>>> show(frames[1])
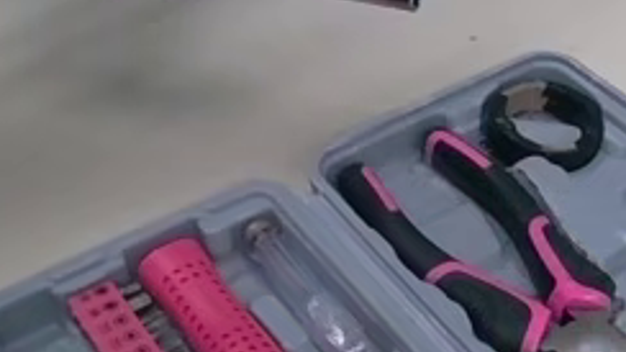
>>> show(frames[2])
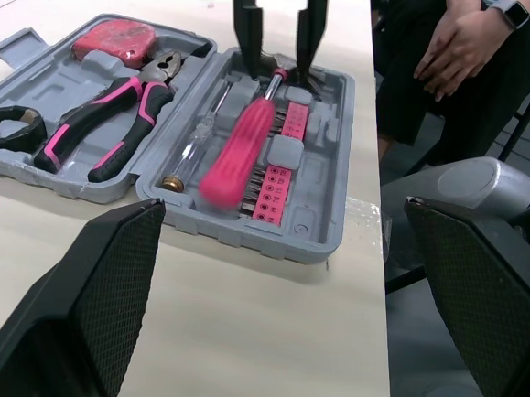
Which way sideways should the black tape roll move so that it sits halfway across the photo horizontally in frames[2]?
right
